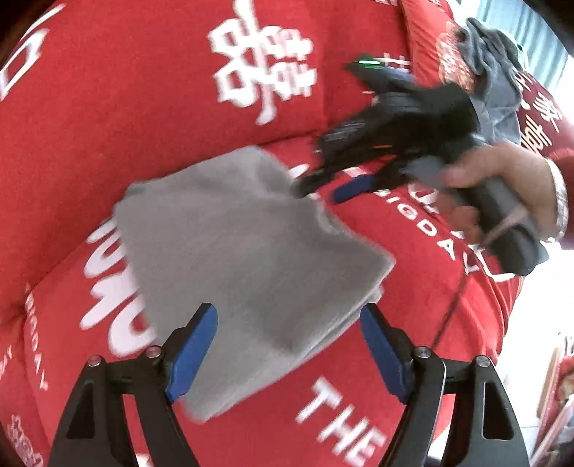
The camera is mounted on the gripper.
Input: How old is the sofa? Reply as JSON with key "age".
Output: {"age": "can't tell from the photo"}
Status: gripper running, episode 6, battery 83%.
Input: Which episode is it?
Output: It is episode 6.
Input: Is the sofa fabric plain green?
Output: No, the sofa fabric is red with white lettering.
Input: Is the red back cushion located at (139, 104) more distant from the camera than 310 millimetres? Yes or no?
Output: No
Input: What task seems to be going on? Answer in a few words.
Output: Folding or handling a grey cloth.
